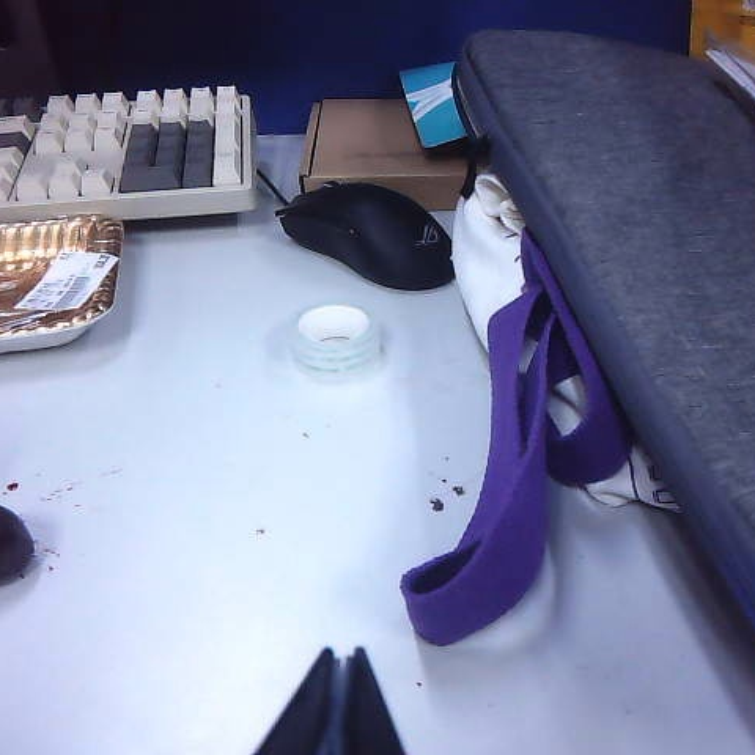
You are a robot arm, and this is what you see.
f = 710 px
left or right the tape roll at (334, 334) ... left
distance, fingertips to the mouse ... 35 cm
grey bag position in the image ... (683, 268)
